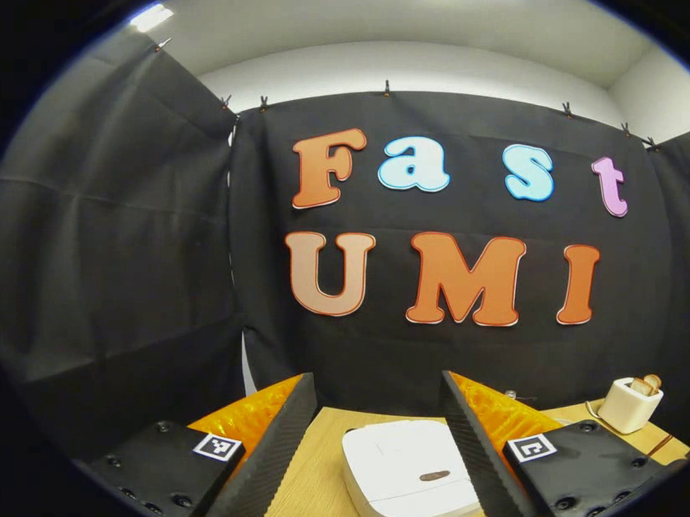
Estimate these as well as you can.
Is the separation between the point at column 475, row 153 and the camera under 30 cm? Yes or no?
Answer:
no
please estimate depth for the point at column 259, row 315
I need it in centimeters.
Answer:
94.1
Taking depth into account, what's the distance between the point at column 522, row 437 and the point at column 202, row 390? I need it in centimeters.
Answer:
86.7
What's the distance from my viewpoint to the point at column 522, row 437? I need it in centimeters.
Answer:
6.0
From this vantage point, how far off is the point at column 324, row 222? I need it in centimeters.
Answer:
85.6
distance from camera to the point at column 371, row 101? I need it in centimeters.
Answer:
84.2
